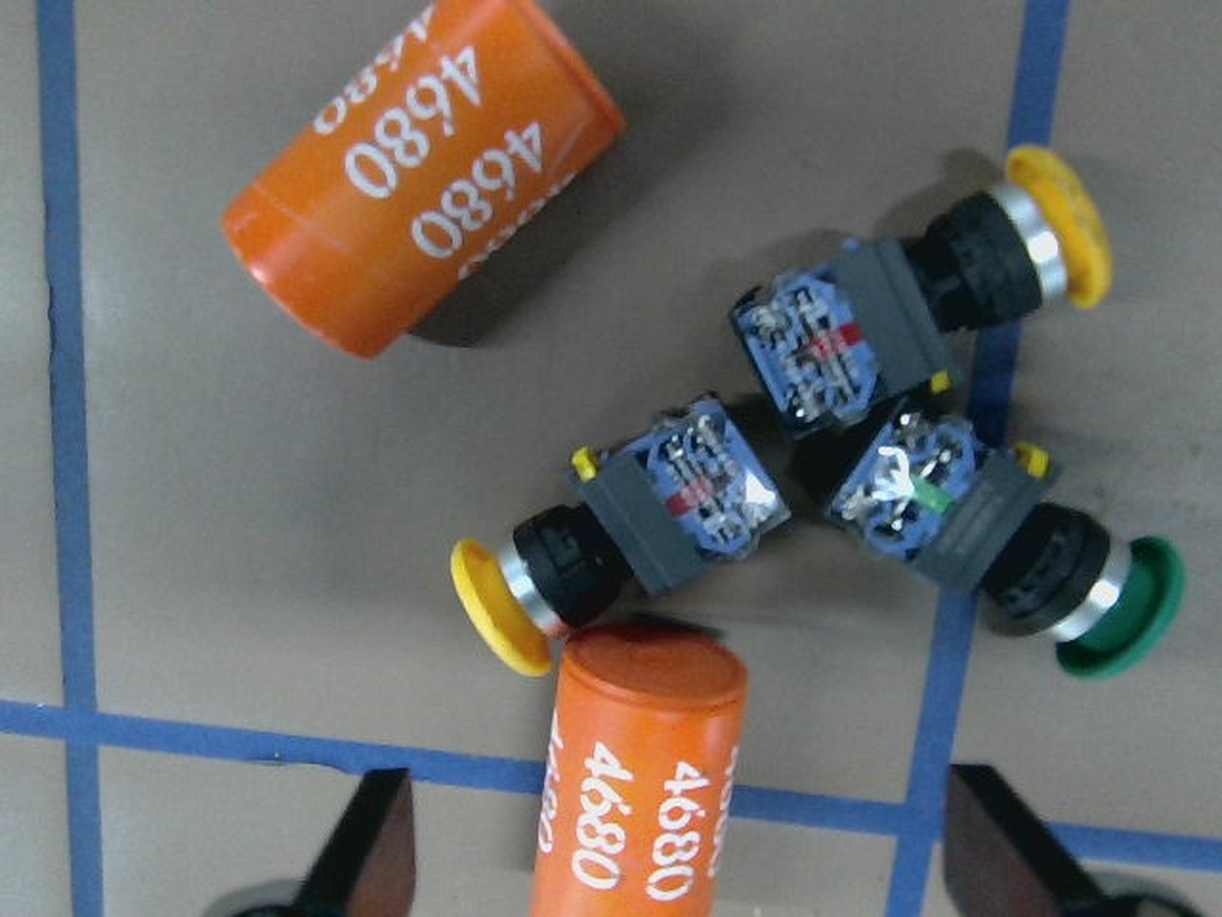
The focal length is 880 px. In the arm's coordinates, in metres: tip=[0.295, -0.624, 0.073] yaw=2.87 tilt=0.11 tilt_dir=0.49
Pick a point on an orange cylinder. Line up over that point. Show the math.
Orange cylinder: pixel (640, 784)
Where the gripper would land: (685, 684)
Offset right in the picture: about -0.010 m
Offset up in the picture: about -0.020 m
Picture right, in the arm's axes = (cos(yaw), sin(yaw)) = (cos(2.87), sin(2.87)) = (-0.963, 0.268)
Picture up, in the arm's axes = (-sin(yaw), cos(yaw)) = (-0.268, -0.963)
Move = offset right * picture right + offset up * picture up = -0.010 * (-0.963, 0.268) + (-0.020) * (-0.268, -0.963) = (0.015, 0.017) m
Target = tip + move = (0.295, -0.624) + (0.015, 0.017) = (0.310, -0.607) m
Distance to move = sqrt(0.015^2 + 0.017^2) = 0.023 m
Already lined up (within 0.02 m)? 0.023 >= 0.02, so no
